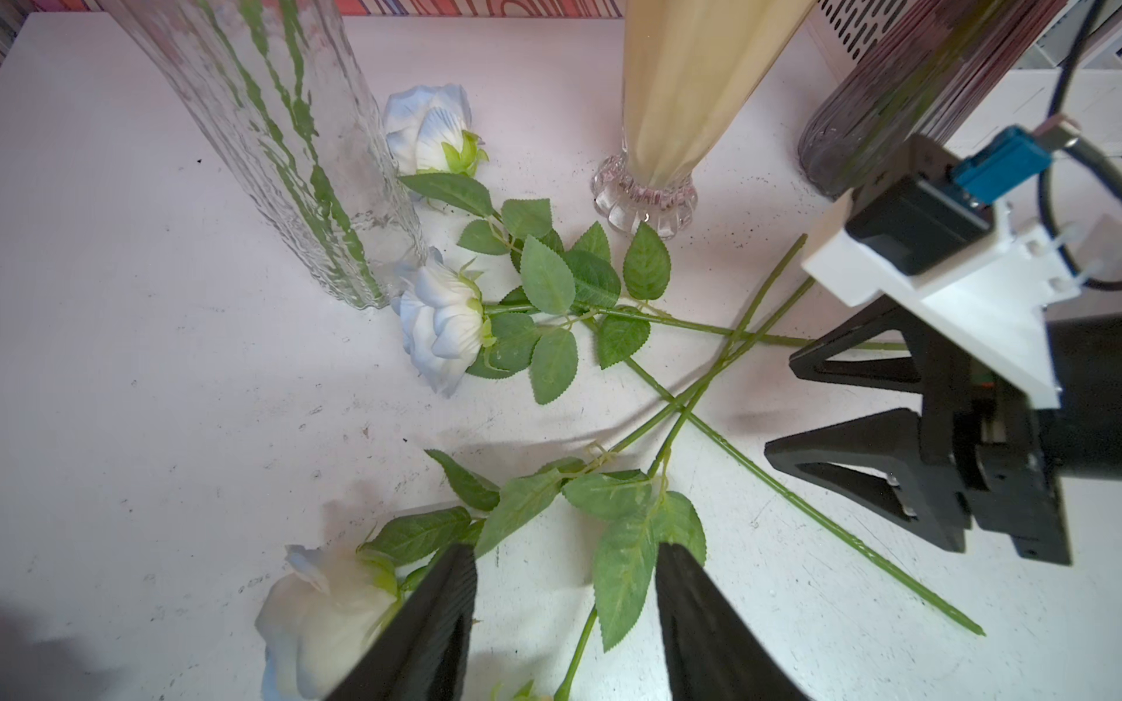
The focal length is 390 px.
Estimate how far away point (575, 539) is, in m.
0.24
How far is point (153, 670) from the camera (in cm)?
19.5
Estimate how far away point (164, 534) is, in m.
0.22
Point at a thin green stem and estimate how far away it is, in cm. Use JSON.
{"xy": [578, 653], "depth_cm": 21.3}
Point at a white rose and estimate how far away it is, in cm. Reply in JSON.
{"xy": [438, 308], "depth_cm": 23.0}
